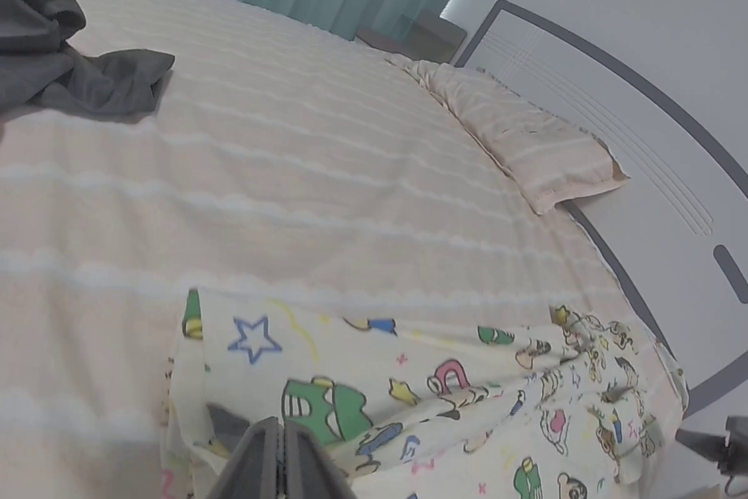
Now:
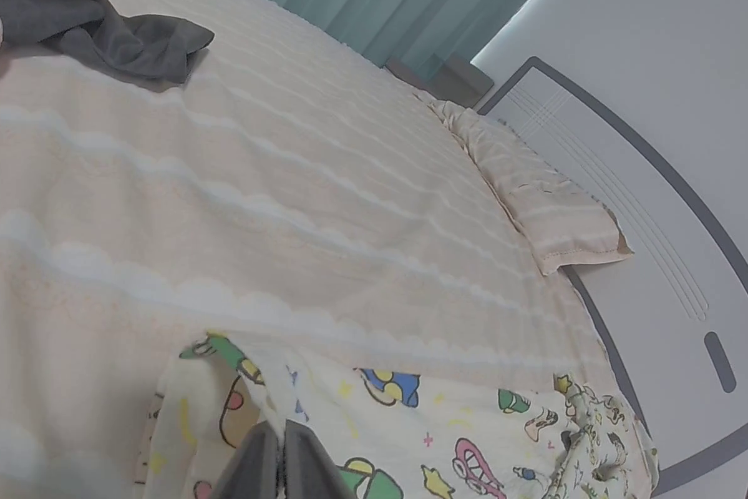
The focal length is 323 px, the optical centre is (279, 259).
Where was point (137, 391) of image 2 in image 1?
[154, 358]
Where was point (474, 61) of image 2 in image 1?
[443, 14]
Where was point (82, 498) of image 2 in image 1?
[123, 442]
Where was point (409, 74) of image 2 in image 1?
[381, 39]
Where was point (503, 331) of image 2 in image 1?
[488, 274]
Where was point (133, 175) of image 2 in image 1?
[126, 200]
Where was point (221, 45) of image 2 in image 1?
[185, 62]
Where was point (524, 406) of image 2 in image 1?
[509, 338]
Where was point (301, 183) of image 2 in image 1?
[270, 176]
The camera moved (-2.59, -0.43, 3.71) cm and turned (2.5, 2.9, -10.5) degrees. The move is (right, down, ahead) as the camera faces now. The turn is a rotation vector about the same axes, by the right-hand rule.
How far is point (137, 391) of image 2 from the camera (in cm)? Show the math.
Same point in image 1: (154, 358)
Lens distortion: too large to triangulate
Depth ≈ 10.5 cm
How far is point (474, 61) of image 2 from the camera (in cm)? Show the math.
Same point in image 1: (443, 14)
Lens distortion: too large to triangulate
Depth ≈ 130.5 cm
